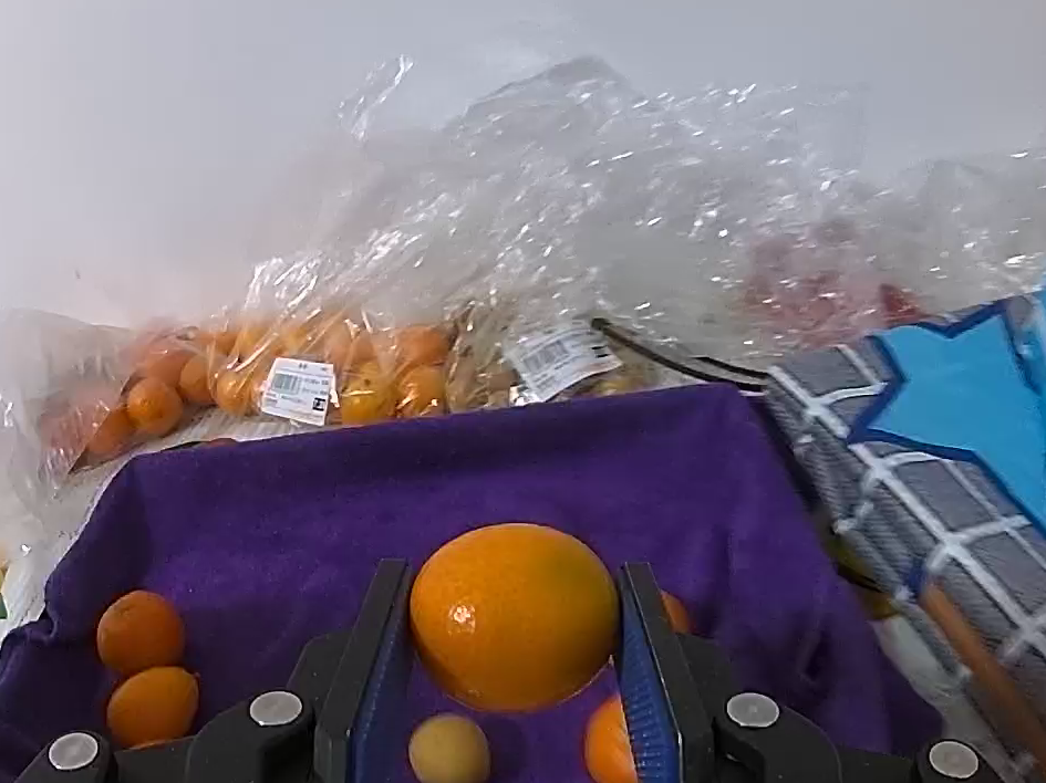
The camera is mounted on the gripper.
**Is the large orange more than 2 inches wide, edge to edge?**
no

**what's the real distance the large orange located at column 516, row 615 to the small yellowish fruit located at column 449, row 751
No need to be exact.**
around 5 inches

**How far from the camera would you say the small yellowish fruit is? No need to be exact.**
around 8 inches

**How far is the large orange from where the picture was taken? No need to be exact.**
around 4 inches

